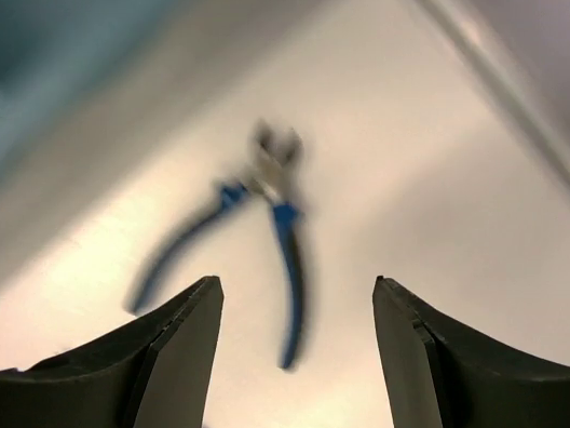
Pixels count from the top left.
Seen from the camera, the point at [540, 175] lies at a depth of 254mm.
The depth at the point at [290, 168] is 261mm.
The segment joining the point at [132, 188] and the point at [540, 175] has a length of 251mm.
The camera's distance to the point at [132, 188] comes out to 268mm.
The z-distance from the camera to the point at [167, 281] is 272mm.
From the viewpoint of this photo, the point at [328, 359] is 271mm away.
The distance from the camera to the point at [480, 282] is 261mm.
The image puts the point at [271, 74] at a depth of 257mm.
